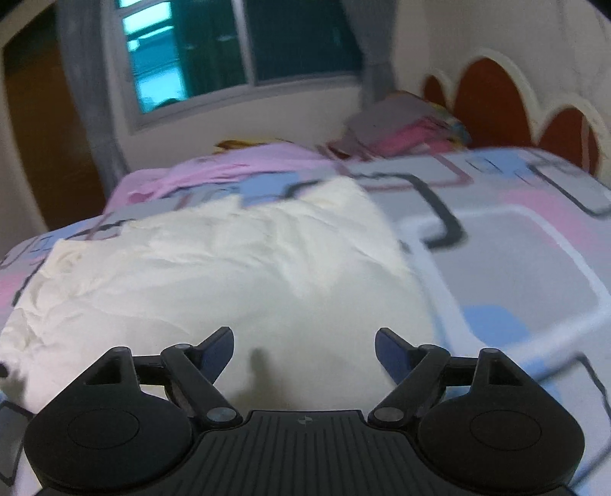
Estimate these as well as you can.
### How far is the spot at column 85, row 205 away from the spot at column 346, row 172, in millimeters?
About 2133 mm.

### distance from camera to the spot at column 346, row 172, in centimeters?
It's 54.0 cm away.

